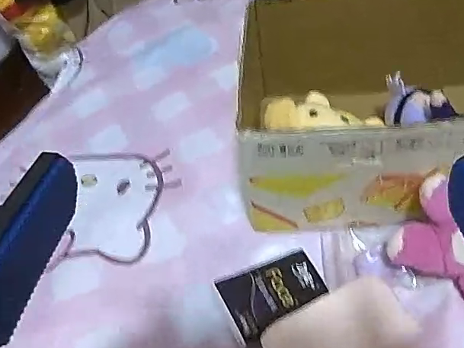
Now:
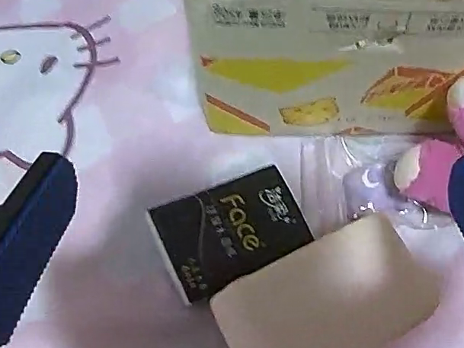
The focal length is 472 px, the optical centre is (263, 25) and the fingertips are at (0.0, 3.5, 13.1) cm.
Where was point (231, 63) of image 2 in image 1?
[268, 180]
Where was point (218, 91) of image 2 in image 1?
[260, 200]
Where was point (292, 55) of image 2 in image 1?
[309, 172]
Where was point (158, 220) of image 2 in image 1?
[222, 290]
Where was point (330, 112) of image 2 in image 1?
[339, 209]
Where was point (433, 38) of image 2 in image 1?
[402, 153]
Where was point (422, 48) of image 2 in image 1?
[396, 160]
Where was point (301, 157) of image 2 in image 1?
[321, 244]
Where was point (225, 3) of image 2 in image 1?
[263, 142]
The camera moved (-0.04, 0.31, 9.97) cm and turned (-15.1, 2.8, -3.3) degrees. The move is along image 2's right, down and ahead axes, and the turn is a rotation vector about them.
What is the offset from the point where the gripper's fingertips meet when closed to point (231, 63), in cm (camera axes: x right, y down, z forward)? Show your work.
Match in image 1: (268, 180)
Lens distortion: too large to triangulate
Estimated depth ≈ 18.9 cm
Right of the camera = (x - centre x) · depth / focal length = (231 - 263) · 18.9 / 472 = -1.3 cm
Down from the camera = (y - centre y) · depth / focal length = (63 - 25) · 18.9 / 472 = 1.5 cm
Offset = (right, down, depth) - fingertips = (-1.3, 1.5, 18.9) - (0.0, 3.5, 13.1) = (-1.3, -2.0, 5.8) cm
Between the fingers? no
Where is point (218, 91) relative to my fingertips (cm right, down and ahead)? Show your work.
Match in image 1: (260, 200)
Lens distortion: too large to triangulate
Estimated depth ≈ 20.6 cm
Right of the camera = (x - centre x) · depth / focal length = (218 - 263) · 20.6 / 472 = -2.0 cm
Down from the camera = (y - centre y) · depth / focal length = (91 - 25) · 20.6 / 472 = 2.9 cm
Offset = (right, down, depth) - fingertips = (-2.0, 2.9, 20.6) - (0.0, 3.5, 13.1) = (-2.0, -0.6, 7.5) cm
Between the fingers? no
